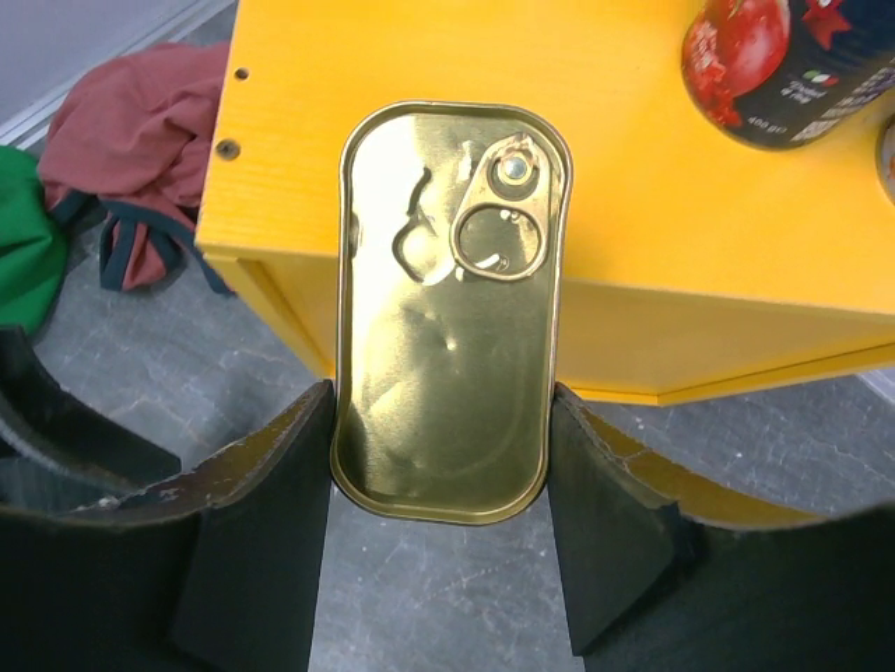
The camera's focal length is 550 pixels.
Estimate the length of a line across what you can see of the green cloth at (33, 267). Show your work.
True span: about 16.8 cm
Edge pixels: (33, 158), (33, 331)
Span in pixels = 331 - 158 = 173 px
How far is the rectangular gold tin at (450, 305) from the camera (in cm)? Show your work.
True span: about 9.7 cm
Edge pixels: (441, 520), (459, 104)
Span in pixels = sqrt((459 - 441)^2 + (520 - 104)^2) = 416 px
Distance = focal length * true span / span in pixels = 550 * 9.7 / 416 = 12.8 cm
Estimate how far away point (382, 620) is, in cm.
48.7
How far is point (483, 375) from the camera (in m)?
0.13
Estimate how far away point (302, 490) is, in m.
0.10
